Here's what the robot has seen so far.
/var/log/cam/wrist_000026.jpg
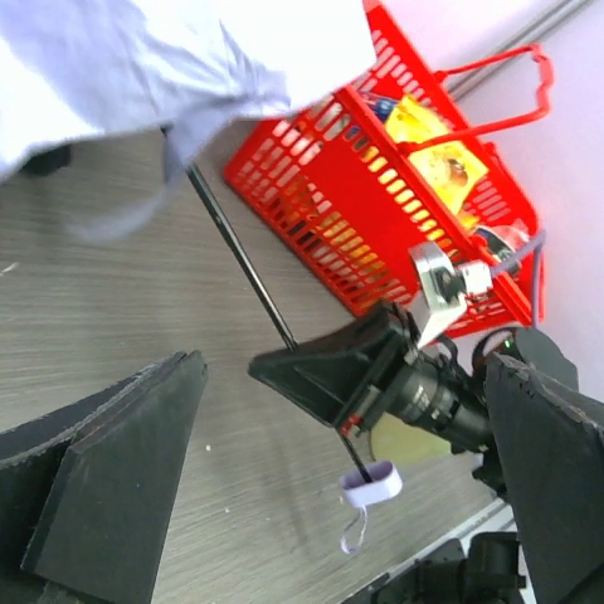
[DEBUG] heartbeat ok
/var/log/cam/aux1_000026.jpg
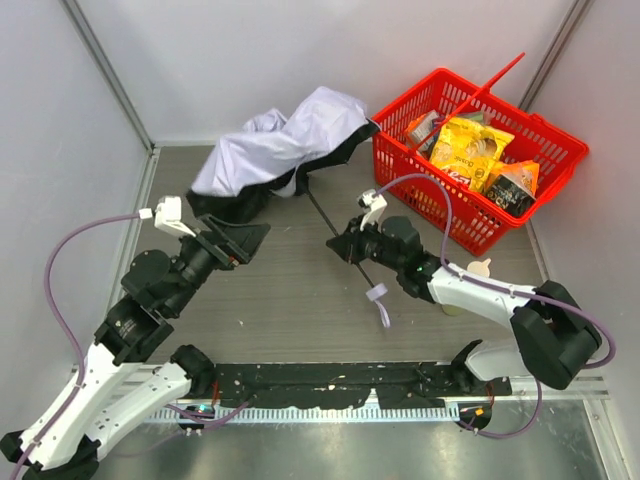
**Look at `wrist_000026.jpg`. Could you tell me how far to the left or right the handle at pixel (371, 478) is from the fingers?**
Maybe 20 mm to the right.

